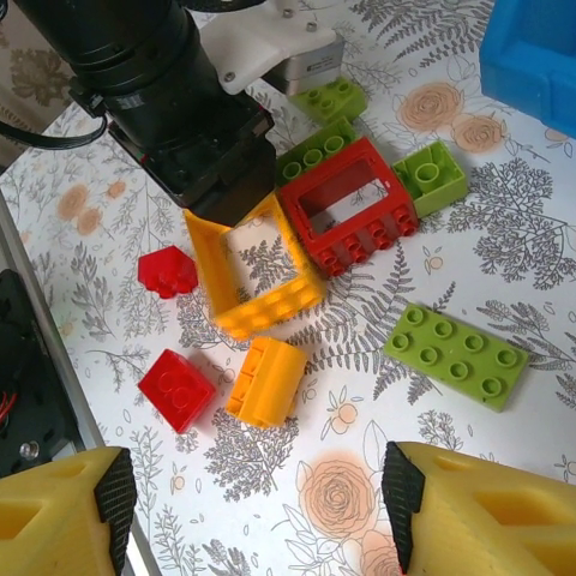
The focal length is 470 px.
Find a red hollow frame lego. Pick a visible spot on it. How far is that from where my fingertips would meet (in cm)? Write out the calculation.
Where the fingertips would meet: at (259, 466), depth ~ 9.3 cm
Red hollow frame lego: at (347, 245), depth ~ 26.8 cm
Ahead = object depth - fingertip depth = 26.8 - 9.3 = 17.5 cm
Right of the fingertips ~ 5.3 cm
Down from the fingertips ~ -6.0 cm
Total distance = sqrt(ahead**2 + right**2 + down**2) = sqrt(17.5**2 + 5.3**2 + (-6.0)**2) = 19.2 cm
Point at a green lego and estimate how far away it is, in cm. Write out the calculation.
Pixel: (472, 360)
Edges: (397, 322), (514, 383)
Size in the image = sqrt((514 - 397)**2 + (383 - 322)**2) = 132 px
Real size ~ 6.3 cm
Depth = focal length * real size / size in the image = 470 * 6.3 / 132 = 22.4 cm
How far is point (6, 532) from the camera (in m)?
0.071
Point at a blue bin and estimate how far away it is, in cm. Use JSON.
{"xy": [557, 57], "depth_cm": 22.3}
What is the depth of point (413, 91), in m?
0.324
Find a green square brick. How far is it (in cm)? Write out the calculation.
Pixel: (339, 99)
Edges: (307, 114), (364, 92)
Size in the image = sqrt((364 - 307)**2 + (114 - 92)**2) = 61 px
Real size ~ 4.2 cm
Depth = focal length * real size / size in the image = 470 * 4.2 / 61 = 32.4 cm
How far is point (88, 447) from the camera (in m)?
0.332
